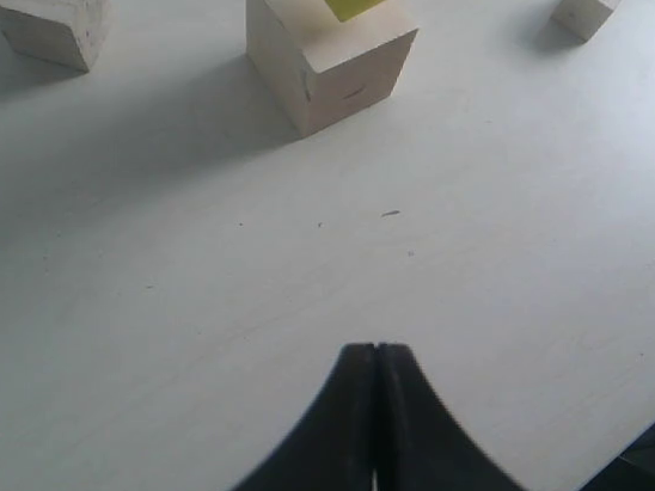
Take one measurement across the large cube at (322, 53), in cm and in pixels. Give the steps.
True span ≈ 11.7 cm
Edge pixels: (248, 53), (409, 53)
Span in the image = 409 - 248 = 161 px
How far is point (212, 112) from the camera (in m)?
0.41
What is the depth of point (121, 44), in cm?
41.5
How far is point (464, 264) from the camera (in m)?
0.41
